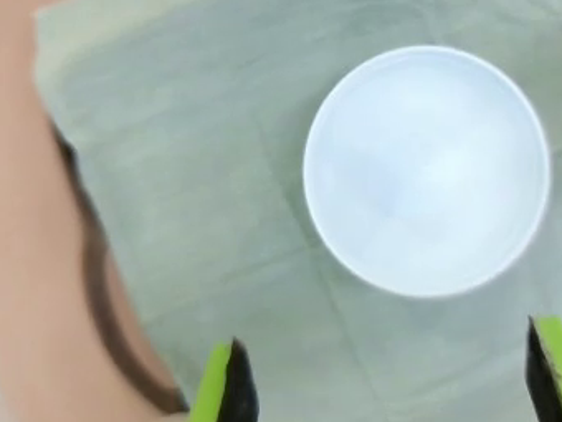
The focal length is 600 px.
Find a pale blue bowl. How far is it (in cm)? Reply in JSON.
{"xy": [425, 169], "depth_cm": 30.3}
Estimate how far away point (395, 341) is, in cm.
32.3
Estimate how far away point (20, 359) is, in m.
0.29
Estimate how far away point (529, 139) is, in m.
0.29
